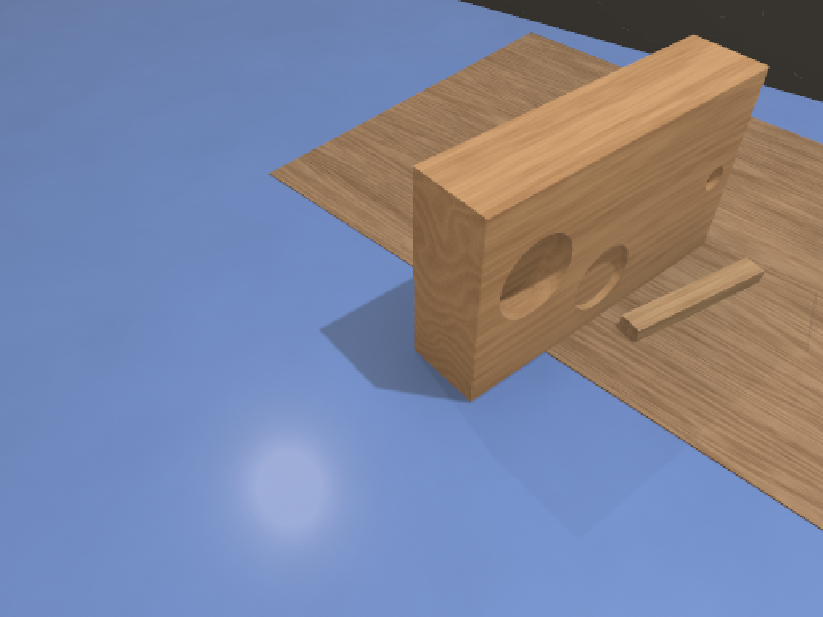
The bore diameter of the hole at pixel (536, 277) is 4.3 centimetres.
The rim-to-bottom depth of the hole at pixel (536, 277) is 1.4 centimetres.
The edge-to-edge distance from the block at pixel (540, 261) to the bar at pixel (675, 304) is 1.1 centimetres.
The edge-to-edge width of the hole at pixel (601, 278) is 3.6 centimetres.
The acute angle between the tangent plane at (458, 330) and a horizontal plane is 90 deg.
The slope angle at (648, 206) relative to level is 90 deg.
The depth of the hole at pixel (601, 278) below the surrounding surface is 0.4 centimetres.
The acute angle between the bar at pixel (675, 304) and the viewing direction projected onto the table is 61 deg.
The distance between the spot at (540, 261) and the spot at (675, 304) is 8.4 centimetres.
